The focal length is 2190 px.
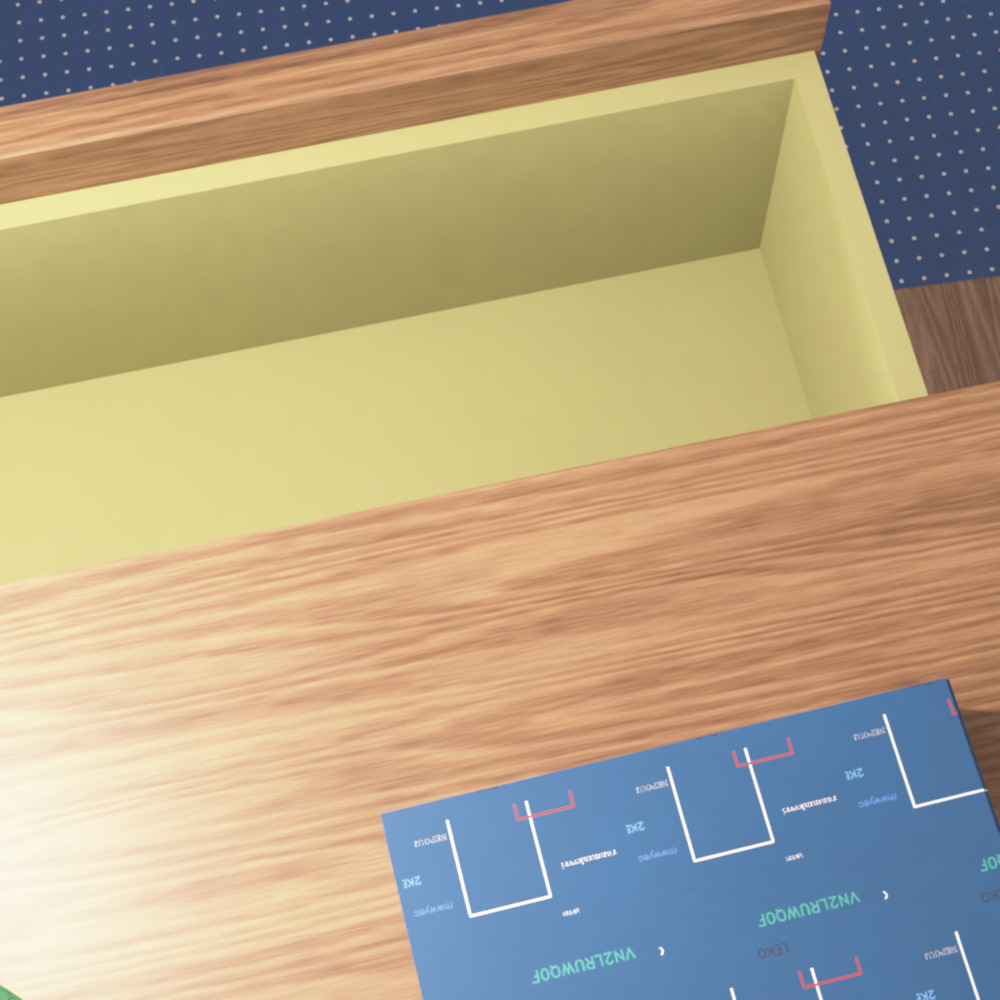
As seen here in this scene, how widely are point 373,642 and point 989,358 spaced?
733 millimetres

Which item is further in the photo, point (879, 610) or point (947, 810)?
point (879, 610)

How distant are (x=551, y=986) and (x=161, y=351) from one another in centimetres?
29.8

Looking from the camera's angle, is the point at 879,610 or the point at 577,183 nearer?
the point at 879,610

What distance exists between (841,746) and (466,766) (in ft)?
0.287

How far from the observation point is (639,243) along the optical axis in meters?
0.702

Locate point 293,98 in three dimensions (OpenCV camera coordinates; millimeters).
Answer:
(-57, -110, 603)

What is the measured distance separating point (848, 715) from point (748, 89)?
0.217 metres

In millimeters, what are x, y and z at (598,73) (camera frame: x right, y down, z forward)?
(28, -121, 623)

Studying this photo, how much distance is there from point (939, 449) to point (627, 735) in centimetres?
10.8

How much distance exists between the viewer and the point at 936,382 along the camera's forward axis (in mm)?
1182

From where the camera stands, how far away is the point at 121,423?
698mm

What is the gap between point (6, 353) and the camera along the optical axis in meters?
0.678

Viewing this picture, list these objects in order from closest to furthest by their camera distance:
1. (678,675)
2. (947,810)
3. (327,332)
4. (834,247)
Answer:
(947,810)
(678,675)
(834,247)
(327,332)

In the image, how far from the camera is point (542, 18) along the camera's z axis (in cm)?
78.0

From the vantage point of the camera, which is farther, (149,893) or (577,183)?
(577,183)

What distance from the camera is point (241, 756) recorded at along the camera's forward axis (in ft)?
1.688

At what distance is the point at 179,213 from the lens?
24.67 inches

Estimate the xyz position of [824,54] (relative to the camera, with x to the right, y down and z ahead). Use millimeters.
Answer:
(340, -467, 2300)

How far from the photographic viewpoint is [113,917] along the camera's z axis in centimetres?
50.0

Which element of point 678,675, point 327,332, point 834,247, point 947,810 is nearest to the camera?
point 947,810

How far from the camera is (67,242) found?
62.8 cm

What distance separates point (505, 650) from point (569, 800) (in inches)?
2.00
